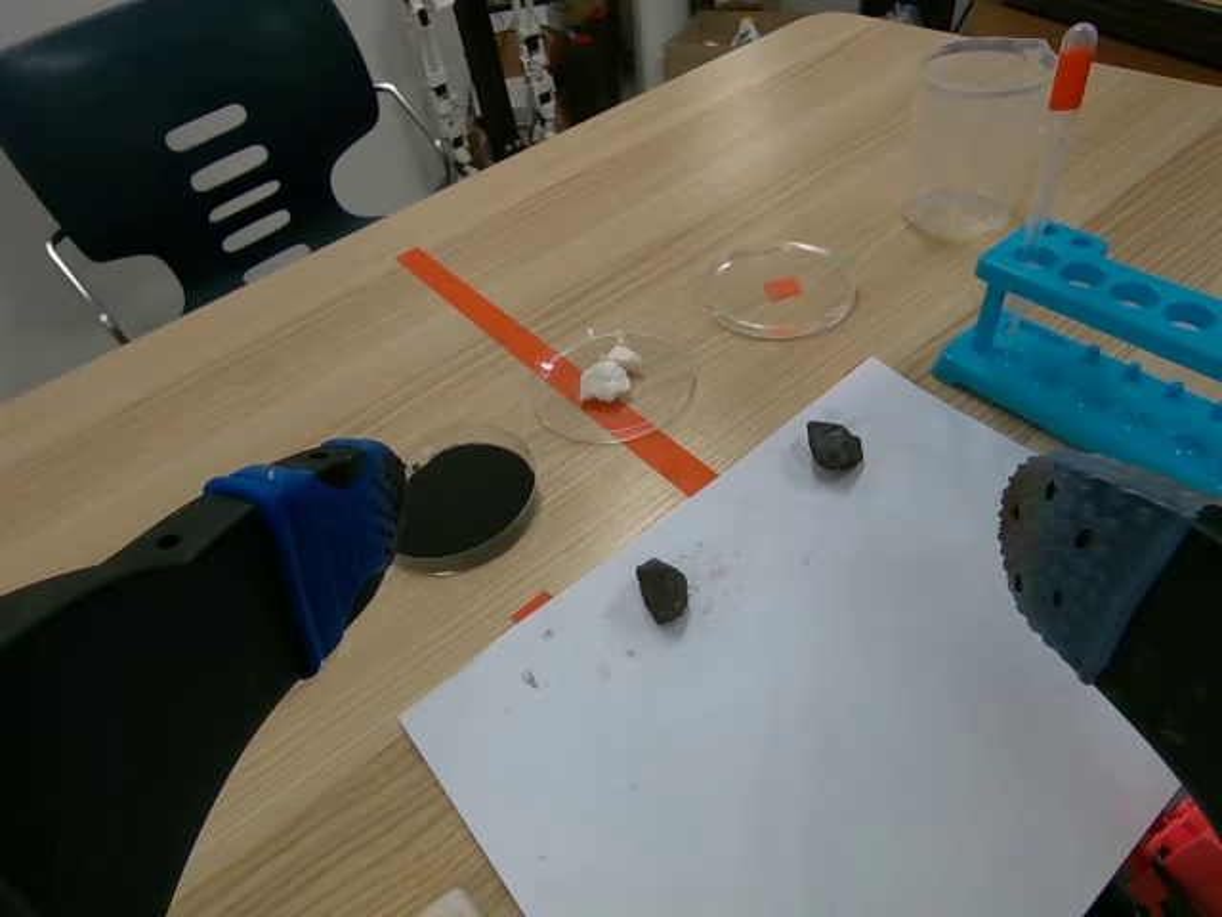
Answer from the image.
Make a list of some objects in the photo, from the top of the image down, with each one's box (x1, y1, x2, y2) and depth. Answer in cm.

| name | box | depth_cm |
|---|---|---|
| dark blue chair | [0, 0, 449, 344] | 99.0 |
| cardboard box | [664, 11, 804, 80] | 230.8 |
| cardboard box | [496, 27, 567, 128] | 203.4 |
| clear plastic beaker | [903, 38, 1056, 241] | 42.7 |
| blue test tube rack | [934, 224, 1222, 493] | 35.4 |
| petri dish | [706, 241, 857, 340] | 46.3 |
| orange tape strip | [399, 248, 716, 497] | 37.6 |
| petri dish | [533, 331, 697, 443] | 42.0 |
| white chunk | [601, 344, 643, 373] | 42.6 |
| white chunk | [580, 359, 630, 403] | 41.0 |
| white paper sheet | [403, 361, 1176, 917] | 29.2 |
| black rock | [808, 420, 863, 472] | 35.2 |
| petri dish | [397, 424, 540, 573] | 37.9 |
| black powder | [399, 443, 537, 558] | 37.8 |
| black rock | [636, 558, 687, 625] | 31.2 |

